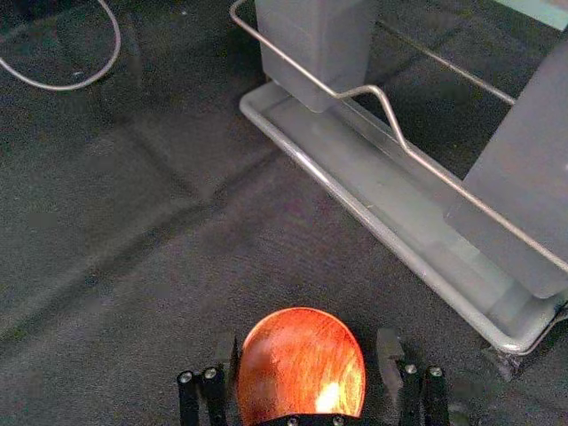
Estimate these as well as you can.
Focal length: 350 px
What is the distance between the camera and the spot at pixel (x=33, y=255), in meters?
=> 0.23 m
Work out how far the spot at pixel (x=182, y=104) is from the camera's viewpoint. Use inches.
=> 11 in
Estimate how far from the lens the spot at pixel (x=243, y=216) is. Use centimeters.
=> 23 cm
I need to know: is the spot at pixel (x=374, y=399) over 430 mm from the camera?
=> nope
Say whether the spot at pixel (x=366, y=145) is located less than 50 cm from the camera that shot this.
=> yep
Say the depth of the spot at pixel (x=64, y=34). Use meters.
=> 0.34 m
